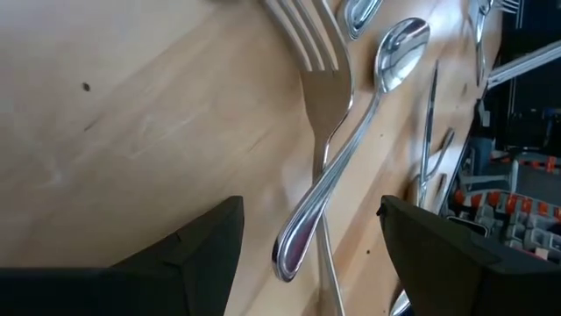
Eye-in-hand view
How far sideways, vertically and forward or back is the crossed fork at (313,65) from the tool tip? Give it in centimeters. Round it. right by 0cm, up by 5cm and forward by 2cm
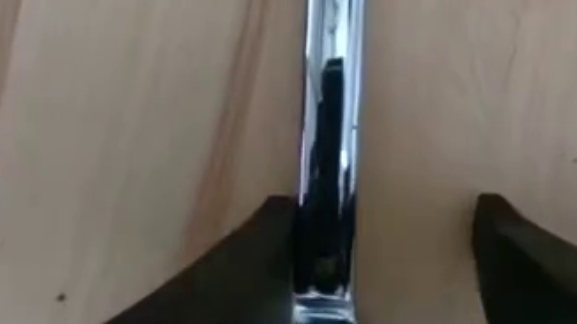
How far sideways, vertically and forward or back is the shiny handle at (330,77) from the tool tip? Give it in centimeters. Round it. left by 1cm, up by 3cm and back by 0cm
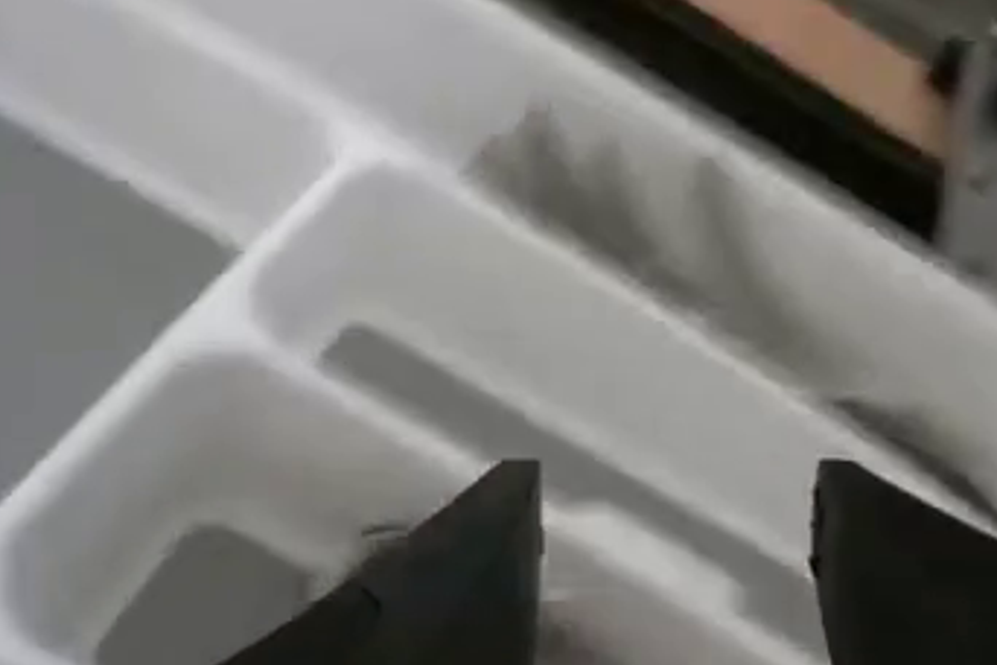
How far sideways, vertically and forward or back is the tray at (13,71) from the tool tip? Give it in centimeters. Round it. left by 14cm, up by 4cm and forward by 11cm
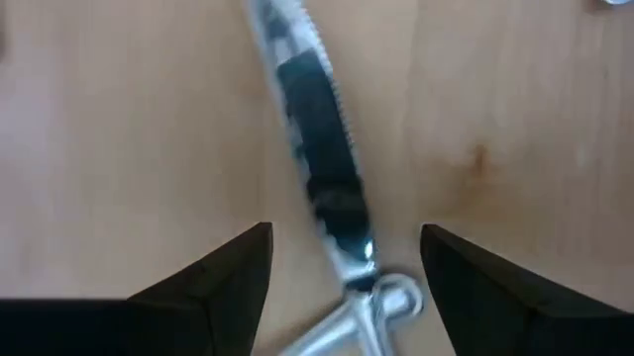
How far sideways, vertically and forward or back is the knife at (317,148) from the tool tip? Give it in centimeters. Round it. left by 1cm, up by 3cm and forward by 1cm
